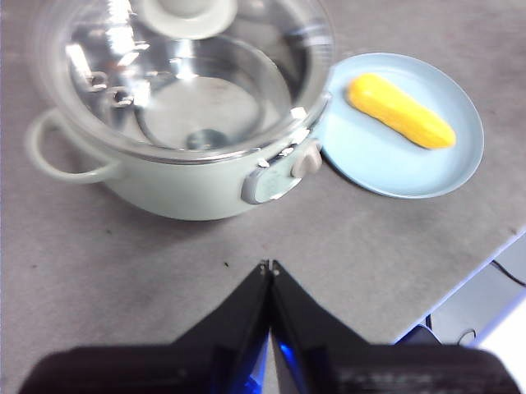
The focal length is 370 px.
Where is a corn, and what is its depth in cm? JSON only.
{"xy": [400, 111], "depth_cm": 42.4}
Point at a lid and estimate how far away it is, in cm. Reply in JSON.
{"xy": [185, 78], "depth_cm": 41.2}
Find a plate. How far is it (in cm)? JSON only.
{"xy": [386, 164], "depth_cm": 42.9}
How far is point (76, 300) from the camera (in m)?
0.35
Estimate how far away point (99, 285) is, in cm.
35.9
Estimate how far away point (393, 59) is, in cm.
47.5
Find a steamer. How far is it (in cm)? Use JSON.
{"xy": [198, 185], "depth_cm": 29.3}
